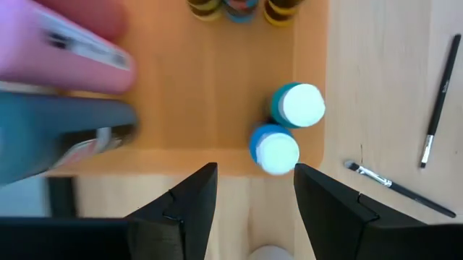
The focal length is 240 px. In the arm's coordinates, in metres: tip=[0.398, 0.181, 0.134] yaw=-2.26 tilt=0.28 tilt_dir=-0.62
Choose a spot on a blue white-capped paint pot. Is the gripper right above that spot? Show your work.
Blue white-capped paint pot: pixel (273, 147)
Going straight down, the gripper lands at: (249, 153)
Gap right in the image ≈ 0.014 m
Gap up in the image ≈ 0.006 m
Image right, in the arm's axes = (cos(yaw), sin(yaw)) = (cos(-2.26), sin(-2.26)) = (-0.636, -0.772)
Image up, in the arm's axes = (-sin(yaw), cos(yaw)) = (0.772, -0.636)
Move = gap right · image right + gap up · image up = 0.014 · (-0.636, -0.772) + 0.006 · (0.772, -0.636) = (-0.004, -0.015) m
Goal = tip + move = (0.398, 0.181) + (-0.004, -0.015) = (0.394, 0.166) m
Length of the move = √((-0.004)² + (-0.015)²) = 0.016 m
Lined up (within 0.02 m)? 0.016 < 0.02, so yes
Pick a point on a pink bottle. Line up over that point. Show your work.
Pink bottle: pixel (55, 55)
Going straight down, the gripper lands at: (249, 153)
Gap right in the image ≈ -0.112 m
Gap up in the image ≈ 0.062 m
Image right, in the arm's axes = (cos(yaw), sin(yaw)) = (cos(-2.26), sin(-2.26)) = (-0.636, -0.772)
Image up, in the arm's axes = (-sin(yaw), cos(yaw)) = (0.772, -0.636)
Move = gap right · image right + gap up · image up = -0.112 · (-0.636, -0.772) + 0.062 · (0.772, -0.636) = (0.119, 0.047) m
Goal = tip + move = (0.398, 0.181) + (0.119, 0.047) = (0.517, 0.228) m
Length of the move = √(0.119² + 0.047²) = 0.128 m
Lined up already (within 0.02 m)? 0.128 ≥ 0.02, so no
